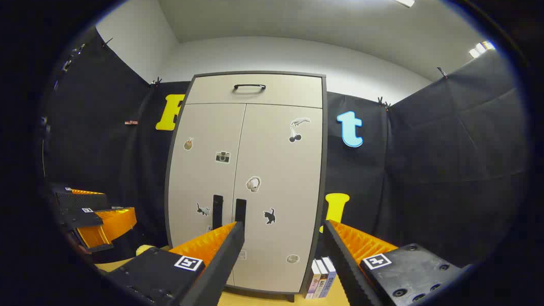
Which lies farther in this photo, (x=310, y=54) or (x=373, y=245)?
(x=310, y=54)

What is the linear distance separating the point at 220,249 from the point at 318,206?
409 mm

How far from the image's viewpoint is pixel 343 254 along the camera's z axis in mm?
71

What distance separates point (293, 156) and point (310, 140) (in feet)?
0.24

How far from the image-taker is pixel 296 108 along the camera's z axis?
490 mm

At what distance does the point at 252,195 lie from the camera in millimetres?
457

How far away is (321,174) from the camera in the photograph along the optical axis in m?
0.45

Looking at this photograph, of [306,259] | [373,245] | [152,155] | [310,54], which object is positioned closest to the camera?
[373,245]

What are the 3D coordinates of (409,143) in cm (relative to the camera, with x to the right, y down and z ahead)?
(70.9, -6.3, 54.6)

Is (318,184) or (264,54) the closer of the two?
(318,184)

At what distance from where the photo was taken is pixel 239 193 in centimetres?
46.0

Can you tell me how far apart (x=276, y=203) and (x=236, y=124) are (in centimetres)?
31.3

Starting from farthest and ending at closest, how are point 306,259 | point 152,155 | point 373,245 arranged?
1. point 152,155
2. point 306,259
3. point 373,245

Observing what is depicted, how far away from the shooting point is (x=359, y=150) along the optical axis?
0.84m

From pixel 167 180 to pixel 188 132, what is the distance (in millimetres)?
223

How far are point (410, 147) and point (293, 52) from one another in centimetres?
119.5

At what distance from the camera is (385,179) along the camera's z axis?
0.72m

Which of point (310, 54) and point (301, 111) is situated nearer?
point (301, 111)

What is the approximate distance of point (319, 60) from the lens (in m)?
0.99

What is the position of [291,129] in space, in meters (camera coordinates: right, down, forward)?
(0.059, -0.084, 0.481)

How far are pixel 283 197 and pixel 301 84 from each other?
44.1cm

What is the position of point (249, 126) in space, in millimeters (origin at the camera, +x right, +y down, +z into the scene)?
(-74, -96, 494)

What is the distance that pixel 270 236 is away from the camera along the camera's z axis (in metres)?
0.43
